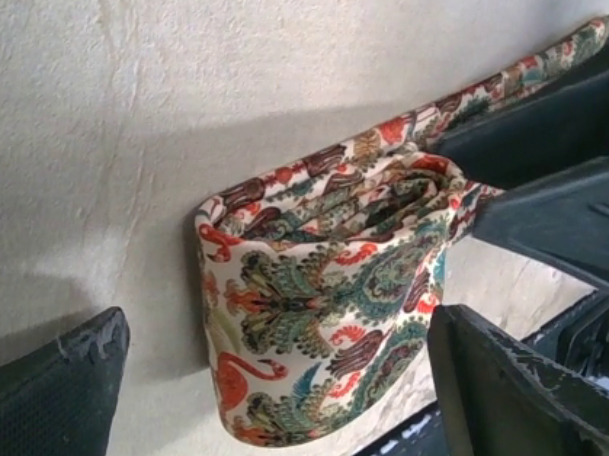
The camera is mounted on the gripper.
does the spot at (585, 363) sit further than 30 centimetres away from the lens
Reply YES or NO.

YES

What distance is the spot at (127, 416) from the camera at? No need to be exact. Write numbers in words.

Seventeen centimetres

Could you figure out which of the spot at (53, 41) and the spot at (257, 73) is farther away?

The spot at (257, 73)

What's the 3D distance the spot at (585, 363) to the spot at (257, 73)? No need to be exact. Write numbers in words.

Forty-two centimetres

